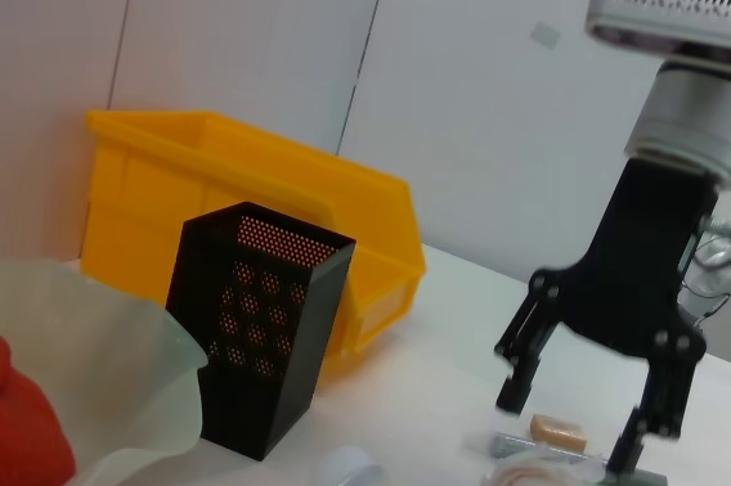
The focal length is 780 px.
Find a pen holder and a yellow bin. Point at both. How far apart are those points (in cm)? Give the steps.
Pen holder: pixel (259, 279), depth: about 38.9 cm
Yellow bin: pixel (170, 167), depth: about 50.3 cm
Difference in the image plane: about 10.0 cm
Depth difference = 50.3 - 38.9 = 11.4 cm
Distance = sqrt(difference in the image plane^2 + depth difference^2) = sqrt(10.0^2 + 11.4^2) = 15.2 cm
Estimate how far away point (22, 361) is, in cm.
40.7
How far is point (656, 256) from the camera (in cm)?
36.0
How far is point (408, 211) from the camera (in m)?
0.588
